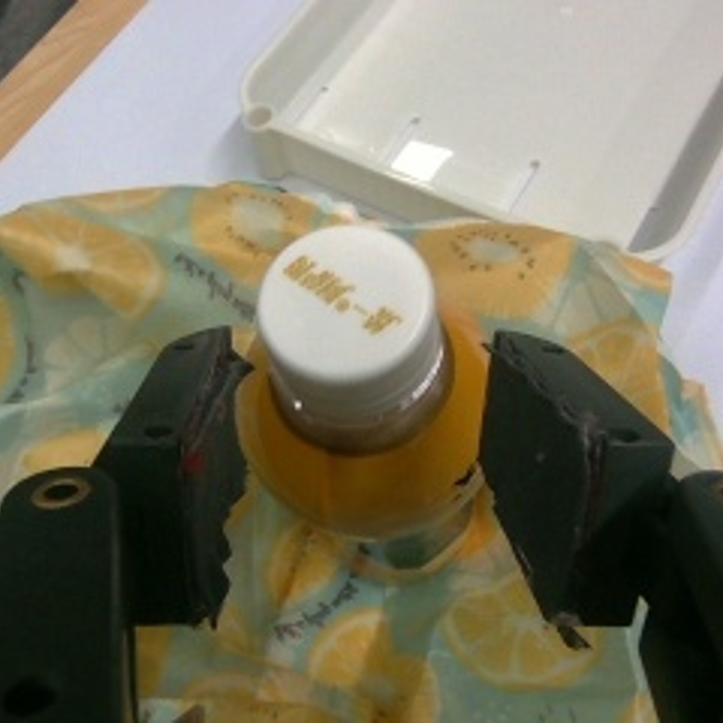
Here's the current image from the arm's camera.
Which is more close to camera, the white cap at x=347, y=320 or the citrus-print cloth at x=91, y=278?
The white cap
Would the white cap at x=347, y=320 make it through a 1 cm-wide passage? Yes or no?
No
